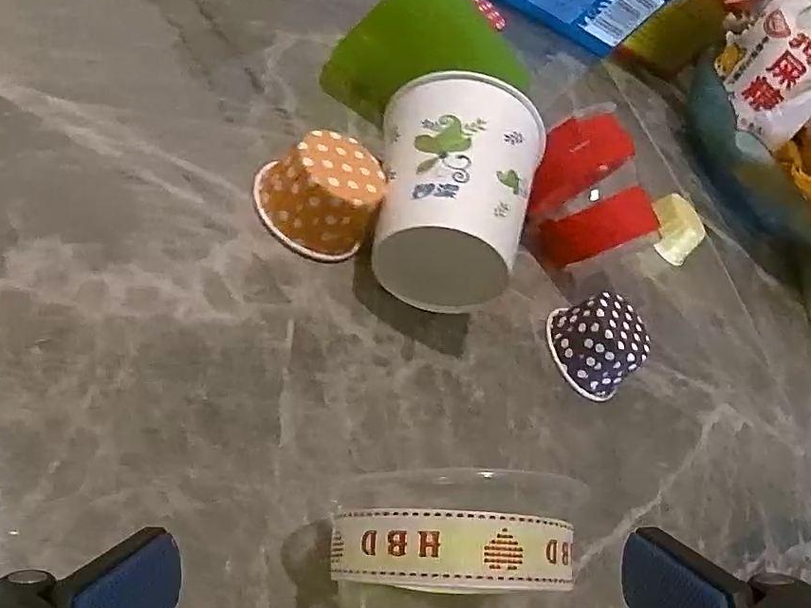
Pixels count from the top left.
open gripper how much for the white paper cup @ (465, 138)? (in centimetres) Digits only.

5.1

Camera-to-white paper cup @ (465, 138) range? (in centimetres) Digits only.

25.0

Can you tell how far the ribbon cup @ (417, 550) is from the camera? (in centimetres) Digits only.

15.3

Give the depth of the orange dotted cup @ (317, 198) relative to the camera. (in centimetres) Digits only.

23.9

